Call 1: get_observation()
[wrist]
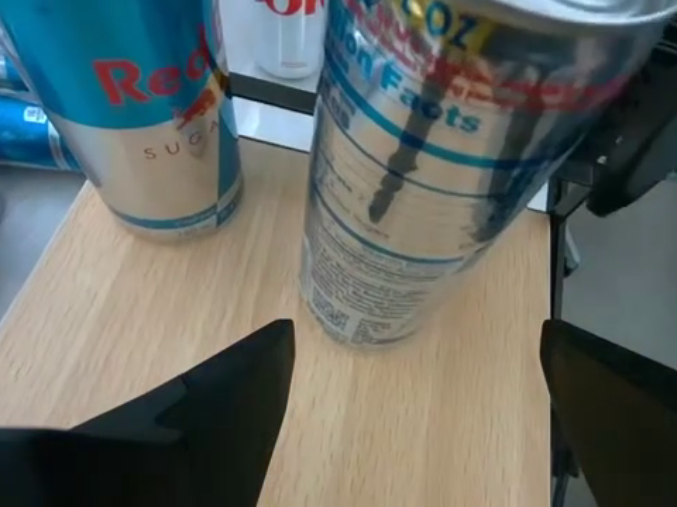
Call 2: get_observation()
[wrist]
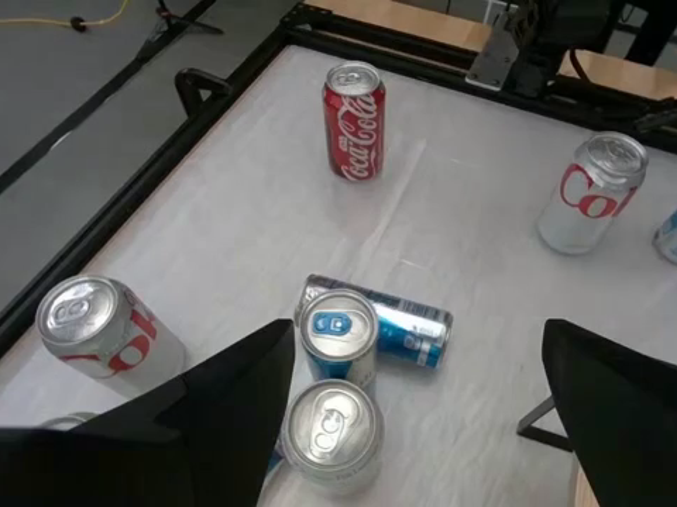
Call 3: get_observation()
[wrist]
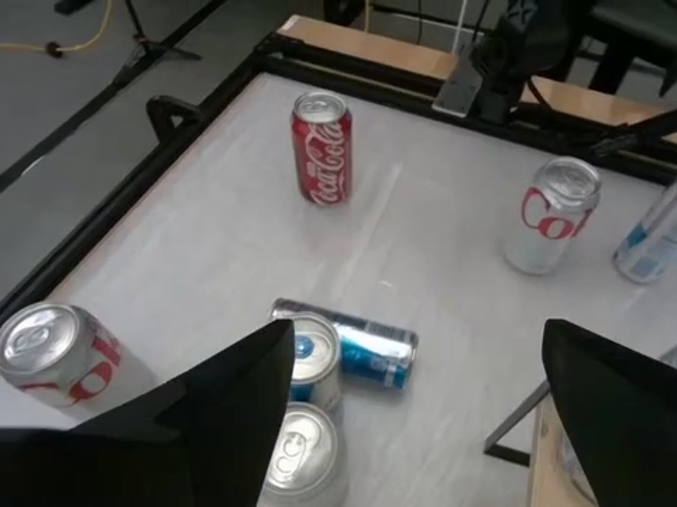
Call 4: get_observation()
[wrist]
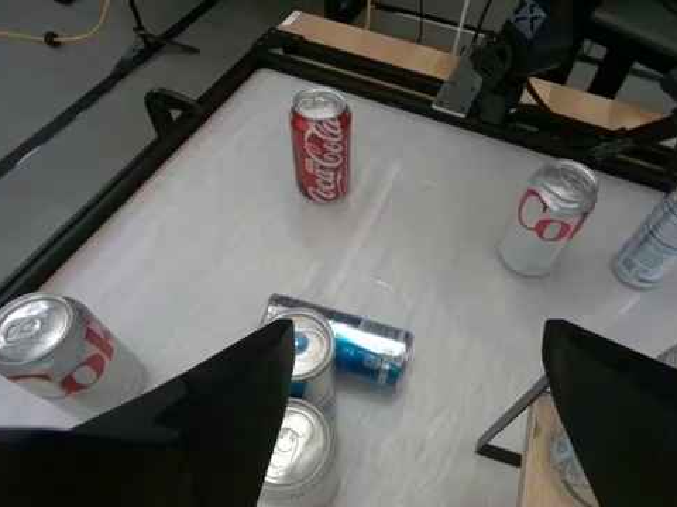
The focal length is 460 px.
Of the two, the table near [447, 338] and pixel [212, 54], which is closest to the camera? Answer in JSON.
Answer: {"value": "table near [447, 338]"}
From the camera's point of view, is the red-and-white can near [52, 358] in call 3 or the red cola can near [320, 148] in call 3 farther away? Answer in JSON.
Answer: {"value": "red cola can"}
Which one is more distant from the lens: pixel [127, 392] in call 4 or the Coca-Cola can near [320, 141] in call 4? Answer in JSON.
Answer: {"value": "Coca-Cola can near [320, 141] in call 4"}
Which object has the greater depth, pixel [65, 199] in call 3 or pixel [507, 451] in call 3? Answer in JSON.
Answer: {"value": "pixel [65, 199] in call 3"}
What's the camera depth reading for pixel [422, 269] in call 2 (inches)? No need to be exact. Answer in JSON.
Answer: {"value_in": 19}
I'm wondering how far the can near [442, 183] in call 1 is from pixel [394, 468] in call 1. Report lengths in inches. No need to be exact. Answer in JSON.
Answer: {"value_in": 4}
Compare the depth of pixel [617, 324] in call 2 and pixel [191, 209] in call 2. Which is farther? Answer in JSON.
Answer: {"value": "pixel [191, 209] in call 2"}
